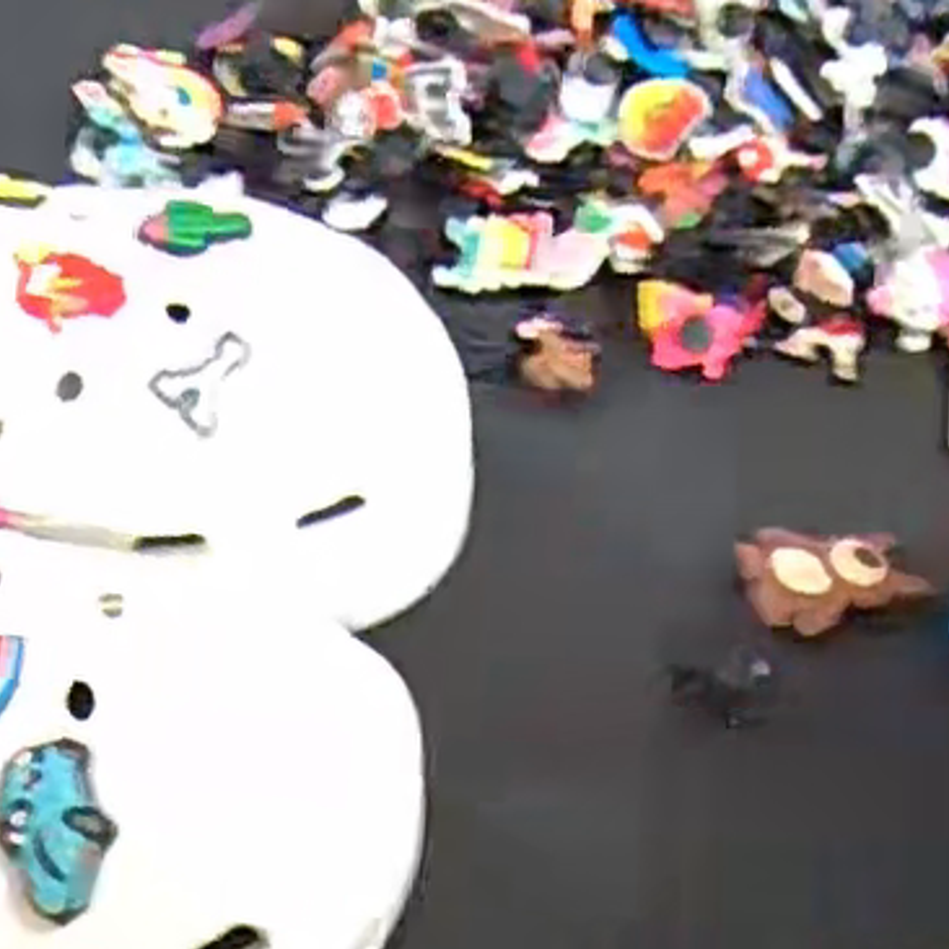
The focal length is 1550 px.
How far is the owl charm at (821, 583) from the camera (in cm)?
39.6
